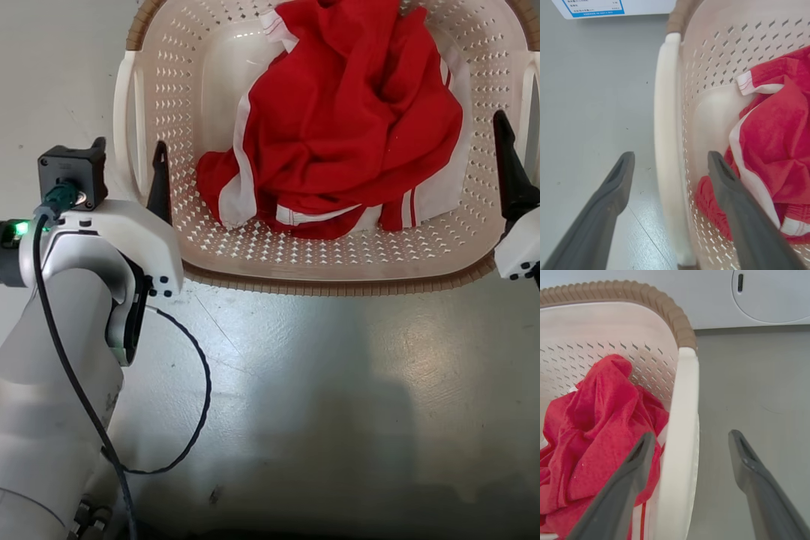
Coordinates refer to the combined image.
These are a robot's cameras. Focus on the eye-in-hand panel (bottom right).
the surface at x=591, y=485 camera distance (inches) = 5.3
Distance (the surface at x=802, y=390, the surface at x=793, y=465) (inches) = 4.0
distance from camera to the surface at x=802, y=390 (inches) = 9.4
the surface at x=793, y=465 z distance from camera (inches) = 8.7
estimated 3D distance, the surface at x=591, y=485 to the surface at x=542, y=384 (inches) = 6.7
